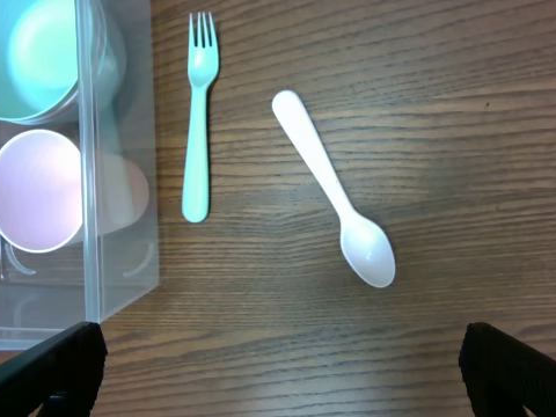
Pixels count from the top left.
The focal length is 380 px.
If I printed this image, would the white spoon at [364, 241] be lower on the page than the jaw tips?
No
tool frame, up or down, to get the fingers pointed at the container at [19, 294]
Down
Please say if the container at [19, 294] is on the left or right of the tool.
Left
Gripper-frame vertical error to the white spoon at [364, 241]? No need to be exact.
Down 0.06 meters
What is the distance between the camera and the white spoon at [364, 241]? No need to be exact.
0.27 meters
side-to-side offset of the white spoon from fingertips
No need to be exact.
Right 0.06 meters
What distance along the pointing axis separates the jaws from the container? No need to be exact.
0.19 meters
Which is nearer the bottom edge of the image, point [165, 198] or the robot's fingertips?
The robot's fingertips
